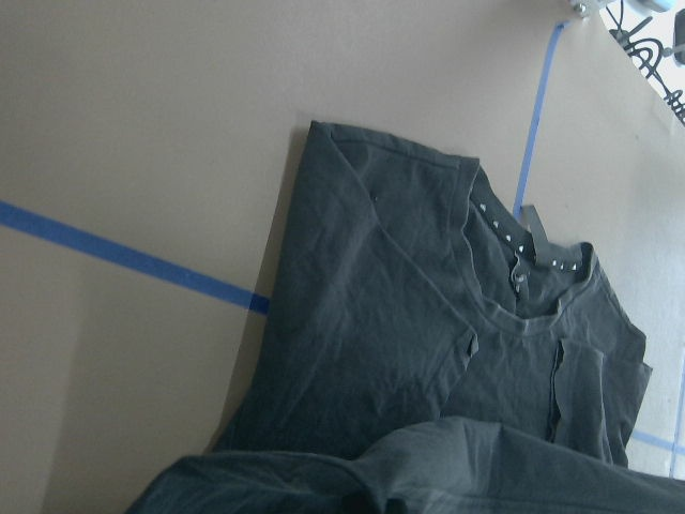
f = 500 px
I want to know how far the point at (442, 395) is from the camera. Answer in inches. Just the number.
=> 14.3
Farther one, the point at (240, 337) or the point at (485, 198)?
=> point at (485, 198)
How far away does the point at (524, 347) sit from the point where this was shot? Answer in inches. Just the number.
=> 17.0
